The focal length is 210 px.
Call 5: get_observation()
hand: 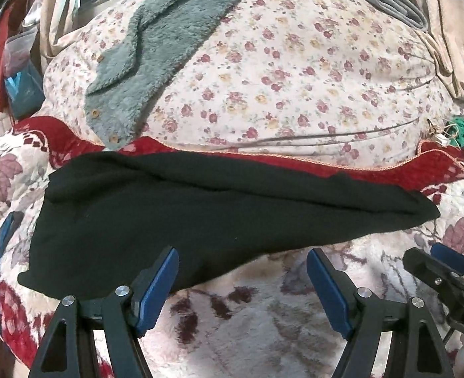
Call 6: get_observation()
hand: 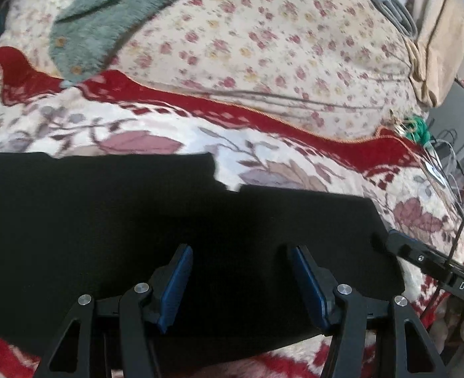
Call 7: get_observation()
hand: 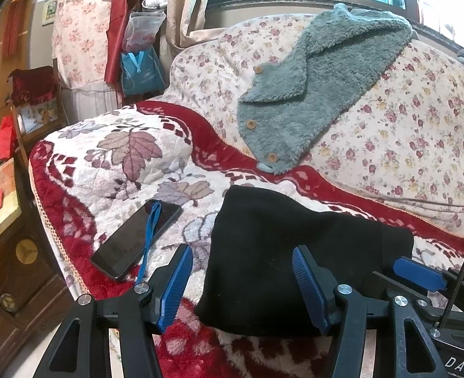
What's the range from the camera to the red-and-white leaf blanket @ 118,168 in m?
0.38 m
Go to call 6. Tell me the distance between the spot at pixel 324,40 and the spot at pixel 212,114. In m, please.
0.40 m
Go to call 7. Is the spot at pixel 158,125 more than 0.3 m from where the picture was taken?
yes
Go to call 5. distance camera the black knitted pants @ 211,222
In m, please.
0.22 m
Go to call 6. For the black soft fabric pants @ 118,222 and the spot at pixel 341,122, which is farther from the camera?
the spot at pixel 341,122
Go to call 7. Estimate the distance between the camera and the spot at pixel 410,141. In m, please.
0.38 m
